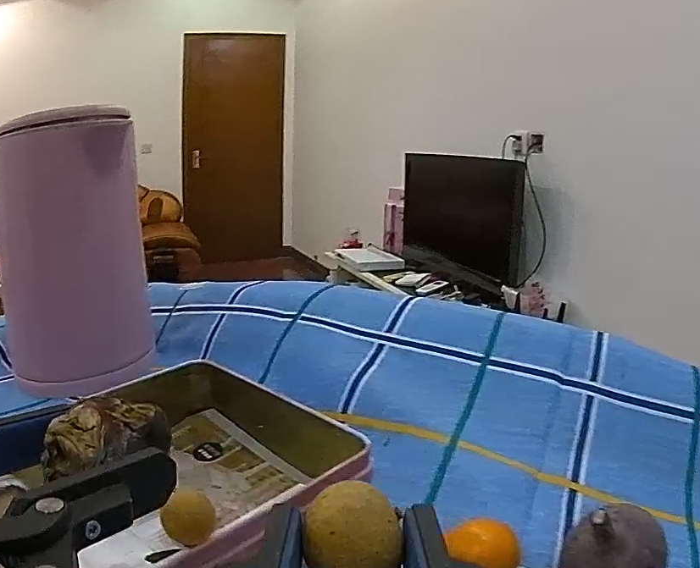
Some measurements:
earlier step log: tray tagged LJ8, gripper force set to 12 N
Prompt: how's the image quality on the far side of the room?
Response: a bit soft and grainy

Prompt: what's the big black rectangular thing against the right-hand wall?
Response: a flat-screen TV

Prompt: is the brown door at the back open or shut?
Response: The brown door is shut.

Prompt: Of pixel x=505, y=280 and the small tan fruit at x=352, y=538, which is a longer way from the camera?
Response: Pixel x=505, y=280

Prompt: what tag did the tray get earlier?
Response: LJ8

Prompt: How far is pixel x=68, y=118 located from the small tan fruit at x=352, y=538?
Response: 0.36 metres

Prompt: Pixel x=53, y=331 is how far from the camera?
Response: 0.36 metres

Prompt: pixel x=369, y=42 further than 6.5 metres from cam
Response: No

